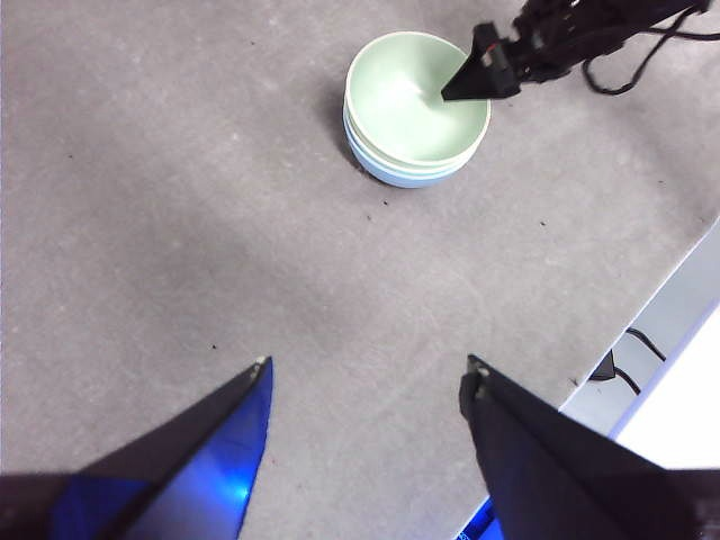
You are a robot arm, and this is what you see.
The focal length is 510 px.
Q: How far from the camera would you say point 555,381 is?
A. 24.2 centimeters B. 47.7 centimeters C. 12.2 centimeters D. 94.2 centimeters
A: B. 47.7 centimeters
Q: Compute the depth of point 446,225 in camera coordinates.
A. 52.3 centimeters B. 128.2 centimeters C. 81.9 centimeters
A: A. 52.3 centimeters
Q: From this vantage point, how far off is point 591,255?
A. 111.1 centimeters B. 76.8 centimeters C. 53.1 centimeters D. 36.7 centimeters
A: C. 53.1 centimeters
